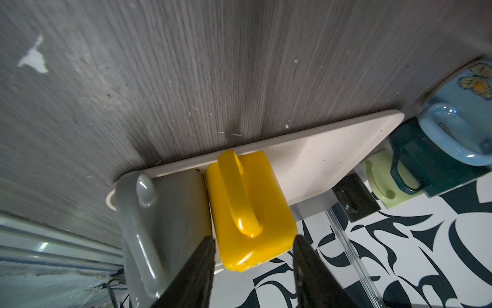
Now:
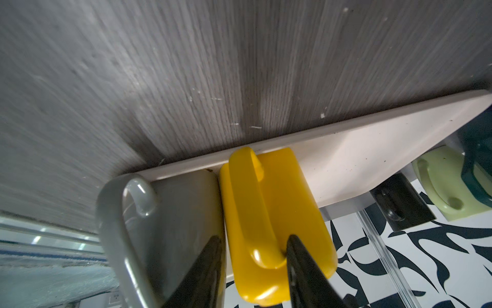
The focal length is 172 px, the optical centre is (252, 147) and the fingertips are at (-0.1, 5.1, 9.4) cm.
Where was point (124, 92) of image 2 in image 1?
[141, 108]
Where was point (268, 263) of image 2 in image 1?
[248, 229]
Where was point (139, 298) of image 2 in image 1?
[148, 267]
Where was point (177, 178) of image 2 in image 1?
[172, 176]
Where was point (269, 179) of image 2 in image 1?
[247, 175]
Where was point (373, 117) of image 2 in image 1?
[323, 127]
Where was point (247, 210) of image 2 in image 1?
[231, 193]
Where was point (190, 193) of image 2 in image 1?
[183, 188]
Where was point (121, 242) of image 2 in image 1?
[135, 222]
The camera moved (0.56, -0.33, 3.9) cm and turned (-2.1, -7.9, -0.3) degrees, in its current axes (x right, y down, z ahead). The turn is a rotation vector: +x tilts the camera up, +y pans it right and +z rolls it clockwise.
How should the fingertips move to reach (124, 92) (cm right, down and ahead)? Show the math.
Match in image 1: (141, 108)
Lens distortion: small
With the camera's turn undone = (141, 108) rotated by (2.1, 7.9, 0.3) degrees = (171, 104)
Parallax in x = 171 − 124 = 47 px
Pixels from centre = 171 − 252 = -81 px
Depth = (focal length × move right − pixels from centre × move ahead) / parallax = (172 × 0.56 − (-81) × 3.9) / 47 = (96.32 − (-315.9)) / 47 = 412.22 / 47 = 8.8 cm
Right of the camera ≈ -6.5 cm
Down from the camera ≈ -2.6 cm
From the fingertips = (right, down, depth) − fingertips = (-6.5, -2.6, 8.8) − (-0.1, 5.1, 9.4) = (-6.4, -7.7, -0.6) cm
Between the fingers? no
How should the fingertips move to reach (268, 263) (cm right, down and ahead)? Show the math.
Match in image 1: (248, 229)
Lens distortion: small
With the camera's turn undone = (248, 229) rotated by (2.1, 7.9, 0.3) degrees = (271, 222)
Parallax in y = 222 − 263 = -41 px
Pixels from centre = 222 − 147 = 75 px
Depth = (focal length × move down − pixels from centre × move ahead) / parallax = (172 × (-0.33) − 75 × 3.9) / (-41) = (-56.76 − 292.5) / (-41) = -349.26 / (-41) = 8.5 cm
Right of the camera ≈ 0.8 cm
Down from the camera ≈ 5.4 cm
From the fingertips = (right, down, depth) − fingertips = (0.8, 5.4, 8.5) − (-0.1, 5.1, 9.4) = (0.9, 0.3, -0.9) cm
Between the fingers? yes
